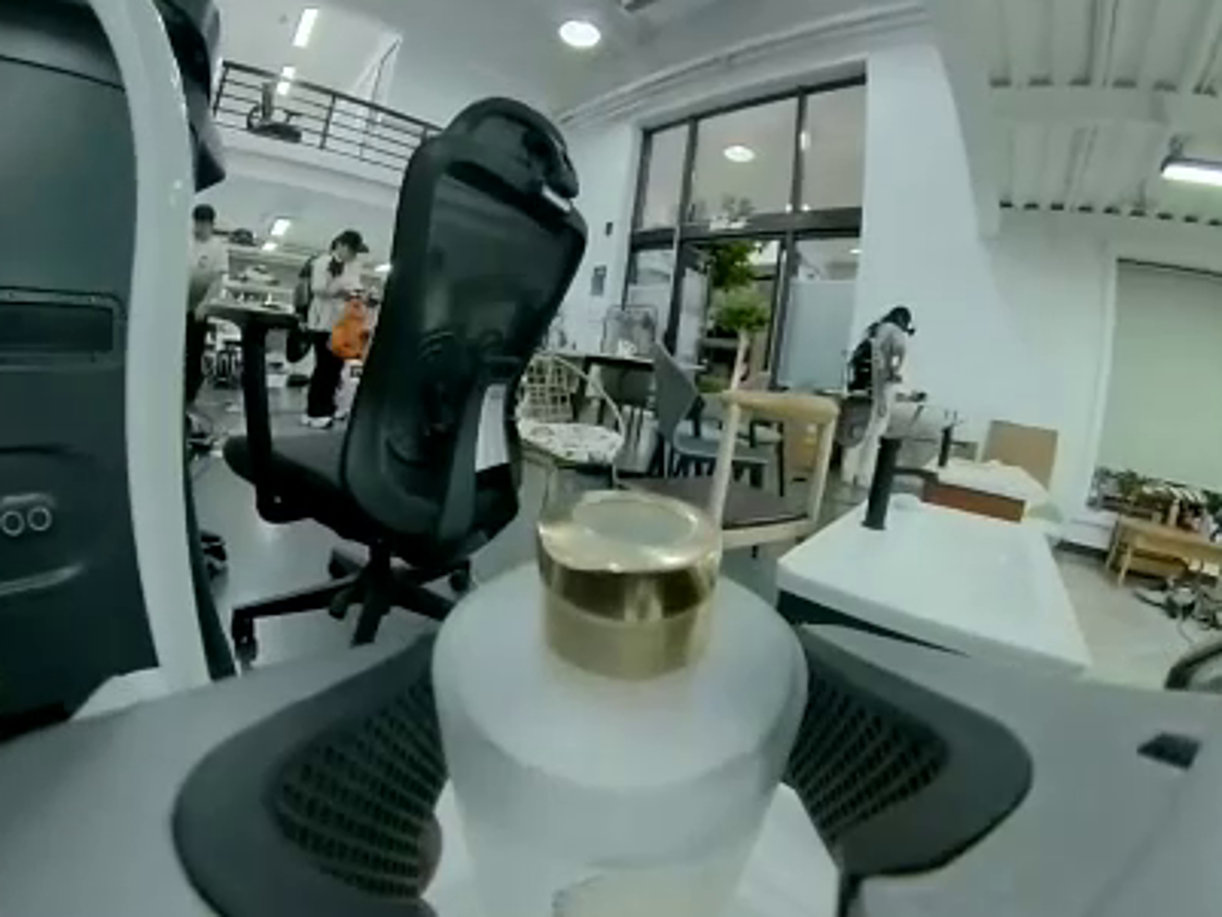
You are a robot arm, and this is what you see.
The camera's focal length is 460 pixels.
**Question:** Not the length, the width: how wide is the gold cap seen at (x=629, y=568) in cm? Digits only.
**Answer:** 2.5

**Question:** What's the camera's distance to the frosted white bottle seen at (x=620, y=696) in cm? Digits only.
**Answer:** 6.3

